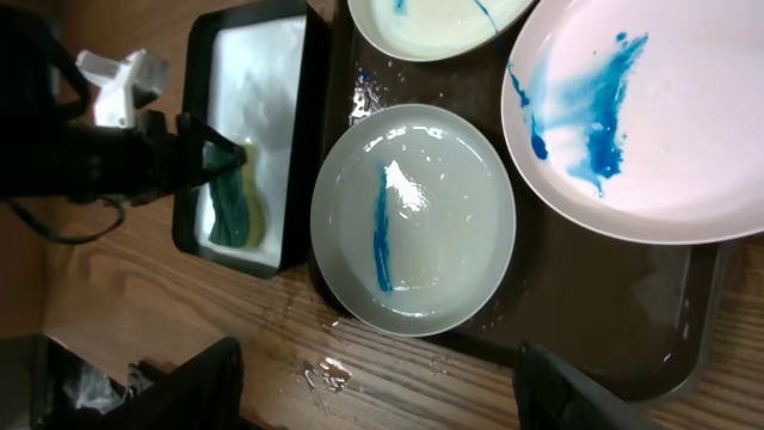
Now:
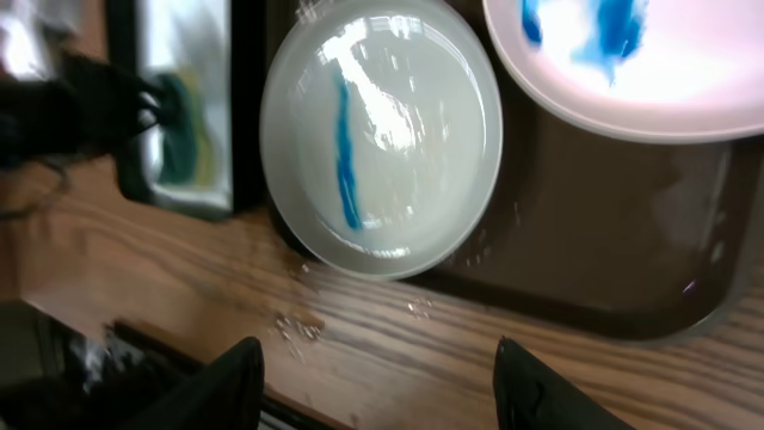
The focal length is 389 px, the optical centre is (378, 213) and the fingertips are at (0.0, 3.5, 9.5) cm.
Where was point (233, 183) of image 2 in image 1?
[282, 246]
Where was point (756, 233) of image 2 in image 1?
[714, 318]
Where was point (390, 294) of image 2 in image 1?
[414, 351]
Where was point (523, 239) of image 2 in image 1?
[531, 310]
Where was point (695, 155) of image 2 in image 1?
[666, 253]
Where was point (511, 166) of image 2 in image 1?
[522, 251]
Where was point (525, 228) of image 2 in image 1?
[533, 301]
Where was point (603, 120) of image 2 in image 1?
[594, 220]
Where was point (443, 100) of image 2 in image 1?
[467, 193]
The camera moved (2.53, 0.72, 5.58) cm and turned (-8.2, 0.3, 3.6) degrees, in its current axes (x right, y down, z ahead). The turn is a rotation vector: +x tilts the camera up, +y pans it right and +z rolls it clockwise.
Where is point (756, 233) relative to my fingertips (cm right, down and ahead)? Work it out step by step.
In image 1: (714, 318)
Lens distortion: small
Without the rotation = (714, 318) rotated by (8.2, -0.3, -3.6) degrees = (707, 239)
Disparity in x = 707 − 756 = -49 px
Pixels from centre = 707 − 378 = 329 px
Depth = (focal length × move right − pixels from centre × move ahead) ÷ disparity = (389 × 2.53 − 329 × 5.58) ÷ (-49) = (984.17 − 1835.82) ÷ (-49) = -851.65 ÷ (-49) = 17.4 cm
Right of the camera ≈ 17.1 cm
Down from the camera ≈ 0.9 cm
Offset = (right, down, depth) − fingertips = (17.1, 0.9, 17.4) − (0.0, 3.5, 9.5) = (17.1, -2.6, 7.9) cm
Would the fingertips close on that exact spot? no
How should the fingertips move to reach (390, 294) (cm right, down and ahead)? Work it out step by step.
In image 1: (414, 351)
Lens distortion: small
Without the rotation = (414, 351) rotated by (8.2, -0.3, -3.6) degrees = (417, 289)
Disparity in x = 417 − 390 = 27 px
Pixels from centre = 417 − 378 = 39 px
Depth = (focal length × move right − pixels from centre × move ahead) ÷ disparity = (389 × 2.53 − 39 × 5.58) ÷ 27 = (984.17 − 217.62) ÷ 27 = 766.55 ÷ 27 = 28.4 cm
Right of the camera = (x − centre x) × depth ÷ focal length = (390 − 378) × 28.4 ÷ 389 = 0.9 cm
Down from the camera = (y − centre y) × depth ÷ focal length = (294 − 213) × 28.4 ÷ 389 = 5.9 cm
Offset = (right, down, depth) − fingertips = (0.9, 5.9, 28.4) − (0.0, 3.5, 9.5) = (0.9, 2.4, 18.9) cm
Would the fingertips close on that exact spot? no
